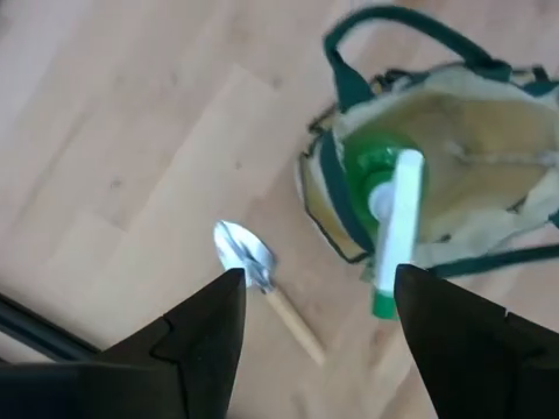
Q1. Which direction should the green spray bottle near x=384, y=157 be pushed, away from the camera or toward the camera, so it ends up the same distance from the lens as the wooden handle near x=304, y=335?
(a) toward the camera
(b) away from the camera
A1. (b) away from the camera

Q2. If both were the same real size, which would look smaller in the photo: the green spray bottle near x=384, y=157 or the wooden handle?
(a) the wooden handle
(b) the green spray bottle
A2. (a) the wooden handle

Q3. Starting at the middle of the photo, does the path to the green spray bottle near x=384, y=157 head towards or away from the right border?
(a) towards
(b) away from
A3. (a) towards

